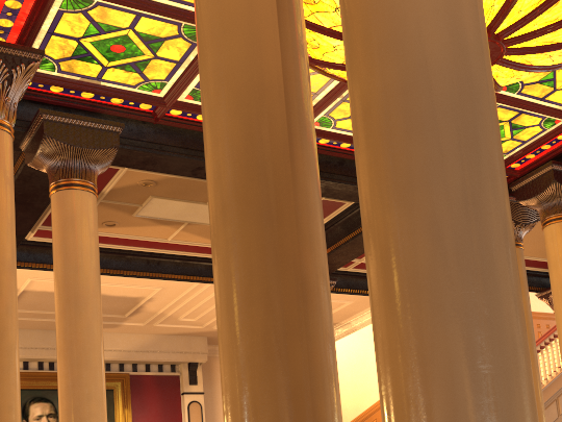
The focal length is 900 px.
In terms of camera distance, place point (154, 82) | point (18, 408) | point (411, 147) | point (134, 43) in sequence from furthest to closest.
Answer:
point (154, 82), point (134, 43), point (18, 408), point (411, 147)

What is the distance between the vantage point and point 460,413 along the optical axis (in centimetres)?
180

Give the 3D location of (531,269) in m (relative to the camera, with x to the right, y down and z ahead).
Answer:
(3.85, 0.84, 13.70)

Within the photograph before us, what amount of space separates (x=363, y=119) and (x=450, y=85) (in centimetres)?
21

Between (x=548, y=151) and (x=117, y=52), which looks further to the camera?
(x=548, y=151)

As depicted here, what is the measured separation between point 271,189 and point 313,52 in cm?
458

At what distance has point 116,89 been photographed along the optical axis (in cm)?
811

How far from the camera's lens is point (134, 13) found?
23.5 feet

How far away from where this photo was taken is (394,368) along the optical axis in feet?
6.27

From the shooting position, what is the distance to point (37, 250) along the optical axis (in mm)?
11265

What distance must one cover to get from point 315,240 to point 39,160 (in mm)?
5566

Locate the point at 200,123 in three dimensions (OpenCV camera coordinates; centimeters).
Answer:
(-71, -76, 873)

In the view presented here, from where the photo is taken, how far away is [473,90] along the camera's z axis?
6.85ft

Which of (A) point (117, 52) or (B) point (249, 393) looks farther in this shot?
(A) point (117, 52)

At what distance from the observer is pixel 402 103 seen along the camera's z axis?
2.07m

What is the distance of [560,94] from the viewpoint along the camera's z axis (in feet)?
28.1

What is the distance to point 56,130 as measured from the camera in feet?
25.5

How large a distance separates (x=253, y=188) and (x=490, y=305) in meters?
1.06

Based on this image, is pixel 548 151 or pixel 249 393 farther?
pixel 548 151

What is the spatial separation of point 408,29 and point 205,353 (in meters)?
14.6

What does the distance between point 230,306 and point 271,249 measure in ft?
0.67

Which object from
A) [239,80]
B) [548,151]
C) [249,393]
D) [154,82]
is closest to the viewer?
[249,393]

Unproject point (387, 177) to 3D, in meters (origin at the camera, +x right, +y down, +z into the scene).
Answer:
(0.23, -0.07, 2.04)
